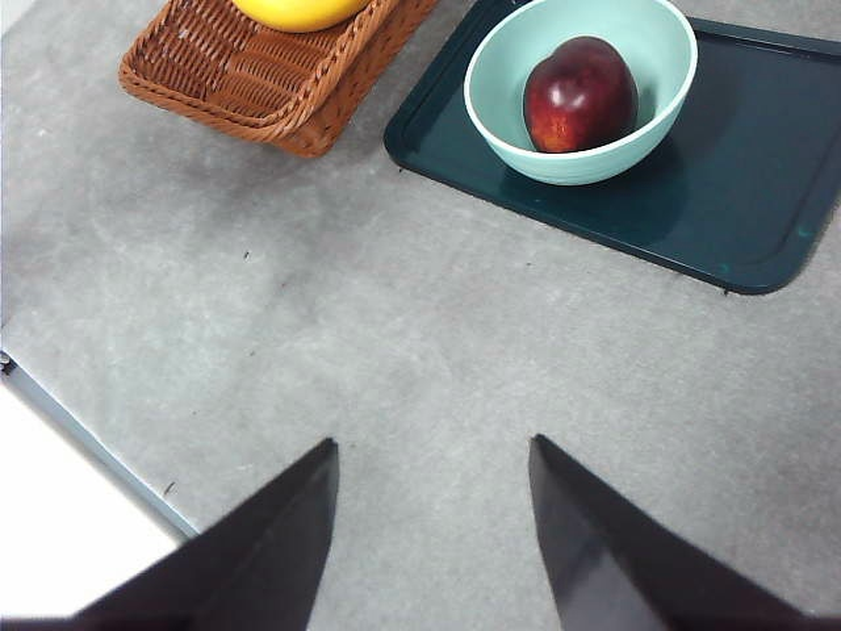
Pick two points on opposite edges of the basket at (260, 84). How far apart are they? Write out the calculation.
True span ≈ 19.1 cm
Edges: (120, 78), (375, 78)
Span in the image = 375 - 120 = 255 px
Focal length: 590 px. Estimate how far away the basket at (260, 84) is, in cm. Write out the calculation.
Distance from the camera = focal length × true span / span in the image = 590 × 19.1 / 255 = 44.2 cm
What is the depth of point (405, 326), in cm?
34.8
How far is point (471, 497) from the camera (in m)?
0.297
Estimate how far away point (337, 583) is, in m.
0.300
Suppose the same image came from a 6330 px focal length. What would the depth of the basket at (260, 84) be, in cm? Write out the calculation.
Distance from the camera = focal length × true span / span in the image = 6330 × 19.1 / 255 = 474.1 cm
